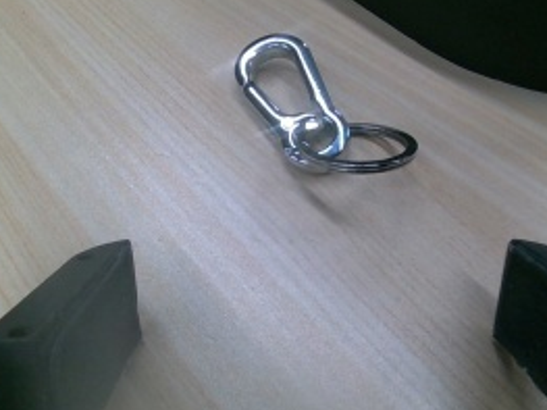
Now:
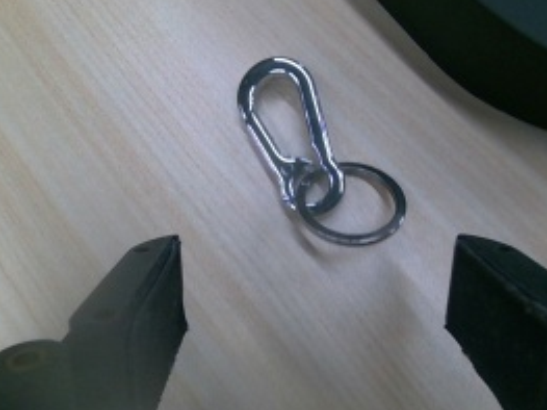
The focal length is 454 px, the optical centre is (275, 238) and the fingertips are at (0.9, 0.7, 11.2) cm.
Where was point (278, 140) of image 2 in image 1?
[276, 105]
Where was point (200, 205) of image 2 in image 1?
[197, 168]
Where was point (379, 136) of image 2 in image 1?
[379, 104]
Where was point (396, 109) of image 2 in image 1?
[392, 80]
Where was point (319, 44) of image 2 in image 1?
[311, 38]
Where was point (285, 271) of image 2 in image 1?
[292, 225]
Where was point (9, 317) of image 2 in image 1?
out of view
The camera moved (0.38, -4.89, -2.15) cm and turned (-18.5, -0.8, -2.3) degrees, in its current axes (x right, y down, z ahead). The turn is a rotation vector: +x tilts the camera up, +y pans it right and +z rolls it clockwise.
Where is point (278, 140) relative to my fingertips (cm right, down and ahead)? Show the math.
In image 1: (276, 105)
Lens distortion: small
Corrected for the turn = (276, 105) rotated by (18.5, 0.8, 2.3) degrees = (293, -78)
Shift in y = -78 - 140 = -218 px
Pixels from centre = -78 - 238 = -316 px
Depth = (focal length · move down - pixels from centre · move ahead) / shift = (454 · (-4.89) - (-316) · (-2.15)) / (-218) = (-2220.06 - 679.4) / (-218) = -2899.46 / (-218) = 13.3 cm
Right of the camera = (x - centre x) · depth / focal length = (278 - 275) · 13.3 / 454 = 0.1 cm
Down from the camera = (y - centre y) · depth / focal length = (140 - 238) · 13.3 / 454 = -2.9 cm
From the fingertips = (right, down, depth) - fingertips = (0.1, -2.9, 13.3) - (0.9, 0.7, 11.2) = (-0.8, -3.6, 2.1) cm
If I closed now, would that point be between the fingertips? no
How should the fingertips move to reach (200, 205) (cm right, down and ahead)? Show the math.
In image 1: (197, 168)
Lens distortion: small
Corrected for the turn = (197, 168) rotated by (18.5, 0.8, 2.3) degrees = (202, 1)
Shift in y = 1 - 205 = -204 px
Pixels from centre = 1 - 238 = -237 px
Depth = (focal length · move down - pixels from centre · move ahead) / shift = (454 · (-4.89) - (-237) · (-2.15)) / (-204) = (-2220.06 - 509.55) / (-204) = -2729.61 / (-204) = 13.4 cm
Right of the camera = (x - centre x) · depth / focal length = (200 - 275) · 13.4 / 454 = -2.2 cm
Down from the camera = (y - centre y) · depth / focal length = (205 - 238) · 13.4 / 454 = -1.0 cm
From the fingertips = (right, down, depth) - fingertips = (-2.2, -1.0, 13.4) - (0.9, 0.7, 11.2) = (-3.1, -1.7, 2.2) cm
If I closed now, would that point be between the fingertips? no
